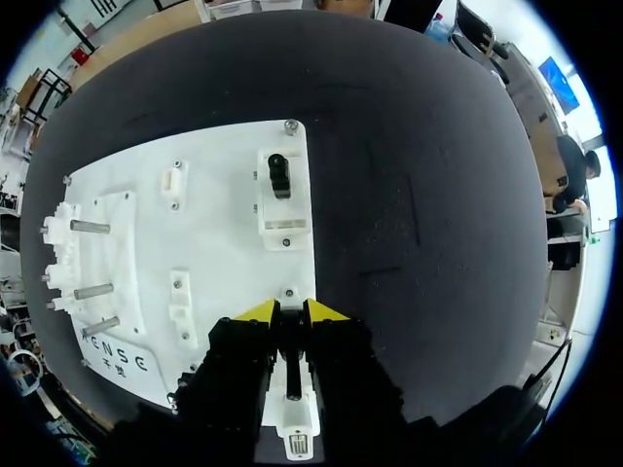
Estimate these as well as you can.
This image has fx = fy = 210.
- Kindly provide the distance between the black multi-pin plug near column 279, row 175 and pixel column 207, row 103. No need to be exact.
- approximately 13 cm
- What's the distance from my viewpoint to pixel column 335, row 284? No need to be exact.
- approximately 14 cm
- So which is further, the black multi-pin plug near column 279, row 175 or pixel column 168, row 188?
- pixel column 168, row 188
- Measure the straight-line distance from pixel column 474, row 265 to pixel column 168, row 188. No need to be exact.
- approximately 26 cm
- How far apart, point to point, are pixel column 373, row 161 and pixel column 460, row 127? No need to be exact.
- approximately 14 cm
